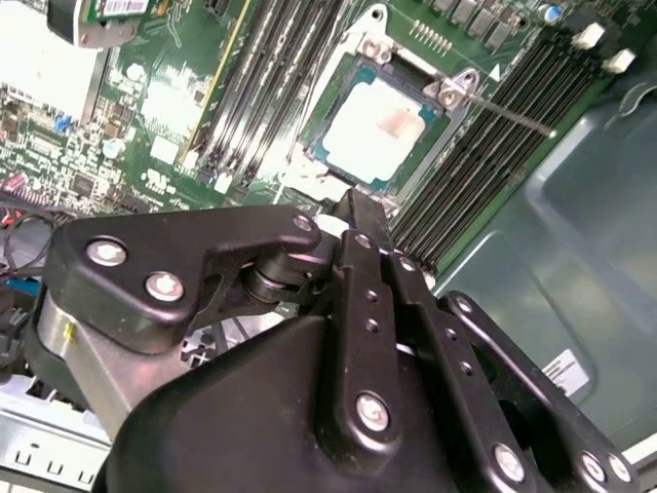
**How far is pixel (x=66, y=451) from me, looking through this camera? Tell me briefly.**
In this image, the depth of pixel (x=66, y=451) is roughly 240 millimeters.

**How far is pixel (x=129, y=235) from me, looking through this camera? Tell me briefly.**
In this image, the depth of pixel (x=129, y=235) is roughly 78 millimeters.

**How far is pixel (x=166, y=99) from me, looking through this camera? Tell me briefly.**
In this image, the depth of pixel (x=166, y=99) is roughly 215 millimeters.

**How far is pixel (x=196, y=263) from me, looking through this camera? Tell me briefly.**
In this image, the depth of pixel (x=196, y=263) is roughly 82 millimeters.

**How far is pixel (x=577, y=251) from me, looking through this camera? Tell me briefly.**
In this image, the depth of pixel (x=577, y=251) is roughly 181 millimeters.

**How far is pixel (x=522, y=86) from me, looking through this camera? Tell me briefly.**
In this image, the depth of pixel (x=522, y=86) is roughly 205 millimeters.

